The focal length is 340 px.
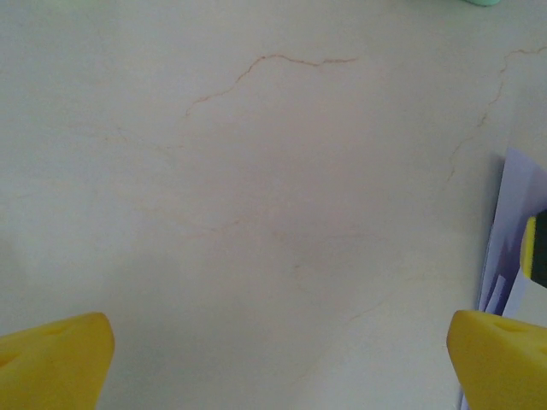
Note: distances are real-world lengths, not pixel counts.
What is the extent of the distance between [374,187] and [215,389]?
14.9cm

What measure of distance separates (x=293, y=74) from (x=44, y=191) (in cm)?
15.3

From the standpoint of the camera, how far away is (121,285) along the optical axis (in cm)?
15.8

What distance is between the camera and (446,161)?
24.5 centimetres

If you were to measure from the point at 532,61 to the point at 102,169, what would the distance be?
0.371m

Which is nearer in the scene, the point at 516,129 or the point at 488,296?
the point at 488,296

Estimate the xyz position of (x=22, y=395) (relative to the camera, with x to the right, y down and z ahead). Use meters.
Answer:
(-0.048, 0.036, 0.063)

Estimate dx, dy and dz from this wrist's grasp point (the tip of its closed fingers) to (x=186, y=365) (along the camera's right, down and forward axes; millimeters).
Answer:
(-44, 43, 67)

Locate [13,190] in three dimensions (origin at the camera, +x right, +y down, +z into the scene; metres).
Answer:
(-0.118, -0.007, 0.150)

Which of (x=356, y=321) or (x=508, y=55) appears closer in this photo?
(x=356, y=321)

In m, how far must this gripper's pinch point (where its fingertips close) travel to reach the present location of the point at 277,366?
0.096

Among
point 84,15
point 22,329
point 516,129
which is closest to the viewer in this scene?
point 22,329

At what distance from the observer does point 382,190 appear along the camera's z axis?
0.722ft

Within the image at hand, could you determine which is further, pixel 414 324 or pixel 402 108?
pixel 402 108

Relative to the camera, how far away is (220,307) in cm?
17.1

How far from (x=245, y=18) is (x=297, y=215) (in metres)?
0.128

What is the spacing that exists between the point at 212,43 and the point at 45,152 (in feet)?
0.356

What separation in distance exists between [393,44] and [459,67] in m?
0.065

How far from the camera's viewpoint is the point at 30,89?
16.0cm

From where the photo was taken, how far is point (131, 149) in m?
0.171

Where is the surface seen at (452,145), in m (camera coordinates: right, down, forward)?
(0.134, -0.044, 0.251)

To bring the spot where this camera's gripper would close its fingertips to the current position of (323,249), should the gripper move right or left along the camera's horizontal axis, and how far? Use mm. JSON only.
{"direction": "right", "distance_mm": 27}

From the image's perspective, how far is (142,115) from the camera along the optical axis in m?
0.176

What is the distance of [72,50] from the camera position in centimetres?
17.0

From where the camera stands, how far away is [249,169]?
0.191 meters

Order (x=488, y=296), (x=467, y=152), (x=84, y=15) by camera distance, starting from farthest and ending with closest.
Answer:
(x=467, y=152) → (x=488, y=296) → (x=84, y=15)

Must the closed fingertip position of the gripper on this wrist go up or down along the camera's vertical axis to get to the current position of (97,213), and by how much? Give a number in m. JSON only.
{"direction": "up", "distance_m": 0.031}
